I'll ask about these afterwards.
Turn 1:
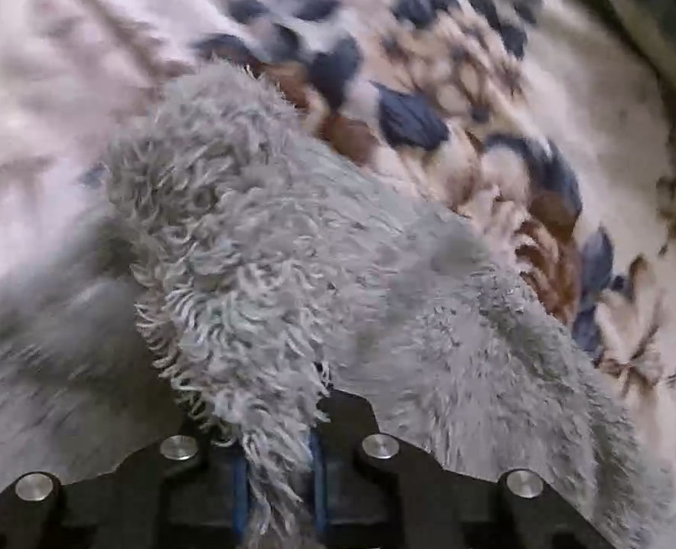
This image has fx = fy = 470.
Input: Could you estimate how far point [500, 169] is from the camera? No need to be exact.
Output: Approximately 25 cm.
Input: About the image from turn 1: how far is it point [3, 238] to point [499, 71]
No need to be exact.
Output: Around 30 cm.
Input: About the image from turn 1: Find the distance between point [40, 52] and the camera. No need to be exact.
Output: 19 cm, roughly.
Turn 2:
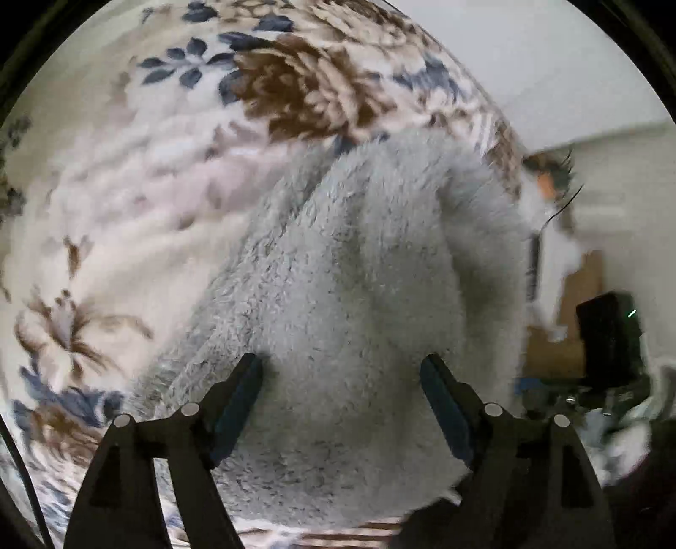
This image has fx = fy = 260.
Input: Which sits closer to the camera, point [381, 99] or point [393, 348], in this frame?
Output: Closer: point [393, 348]
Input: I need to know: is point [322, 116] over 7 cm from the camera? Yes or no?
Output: yes
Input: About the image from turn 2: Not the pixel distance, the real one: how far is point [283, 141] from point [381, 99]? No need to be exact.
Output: They're about 12 cm apart.
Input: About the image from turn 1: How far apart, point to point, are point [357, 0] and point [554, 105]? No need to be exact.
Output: Looks like 14 cm.
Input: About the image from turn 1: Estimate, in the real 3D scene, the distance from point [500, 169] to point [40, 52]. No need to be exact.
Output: Somewhere around 27 cm.
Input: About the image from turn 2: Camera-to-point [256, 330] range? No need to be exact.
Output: About 12 cm from the camera.
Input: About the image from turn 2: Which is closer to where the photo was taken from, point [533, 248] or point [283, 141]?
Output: Point [283, 141] is nearer the lens.
